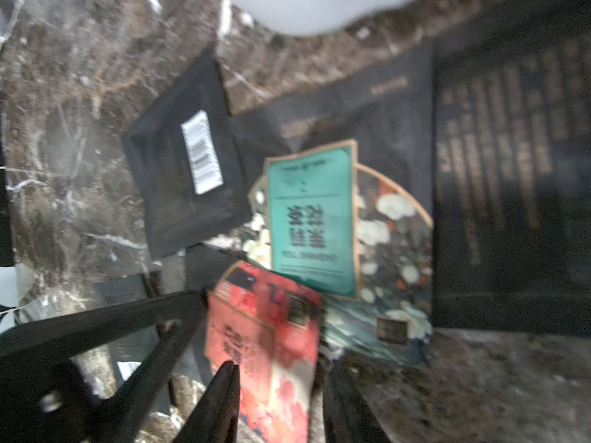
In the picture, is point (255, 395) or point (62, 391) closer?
point (62, 391)

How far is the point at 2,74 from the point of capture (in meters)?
0.283

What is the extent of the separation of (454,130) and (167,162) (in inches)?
5.25

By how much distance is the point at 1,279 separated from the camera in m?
0.347

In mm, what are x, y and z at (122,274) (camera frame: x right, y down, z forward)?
(-134, 38, 180)

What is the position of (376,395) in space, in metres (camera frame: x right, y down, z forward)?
(0.030, 0.061, 0.095)

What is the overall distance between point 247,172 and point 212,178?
0.071ft

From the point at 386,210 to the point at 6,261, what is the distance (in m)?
0.549

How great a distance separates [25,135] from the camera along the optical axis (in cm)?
26.1

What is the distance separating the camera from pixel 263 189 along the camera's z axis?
10.8cm

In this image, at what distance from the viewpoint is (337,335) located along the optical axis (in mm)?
98

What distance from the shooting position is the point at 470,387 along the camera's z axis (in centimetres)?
8.1

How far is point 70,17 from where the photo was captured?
0.185 metres

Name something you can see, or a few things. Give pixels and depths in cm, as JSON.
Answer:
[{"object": "red tea bag", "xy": [264, 326], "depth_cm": 10.8}, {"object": "green tea bag", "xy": [311, 223], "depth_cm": 9.4}]

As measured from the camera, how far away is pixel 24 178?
0.916 feet

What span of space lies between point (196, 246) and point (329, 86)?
10.0 centimetres

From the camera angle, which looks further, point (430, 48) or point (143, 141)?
point (143, 141)

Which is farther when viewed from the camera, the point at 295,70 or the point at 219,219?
the point at 219,219
